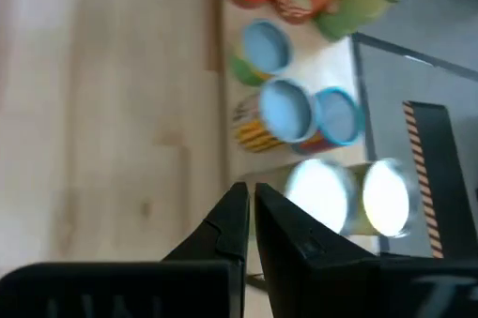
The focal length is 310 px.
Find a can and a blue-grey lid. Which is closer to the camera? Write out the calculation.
Can: pixel (274, 117), depth ≈ 27.8 cm
Blue-grey lid: pixel (266, 41), depth ≈ 32.2 cm
Depths: 27.8 < 32.2
Closer: can
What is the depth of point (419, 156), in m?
1.843
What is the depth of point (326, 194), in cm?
23.1
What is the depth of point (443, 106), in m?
2.080
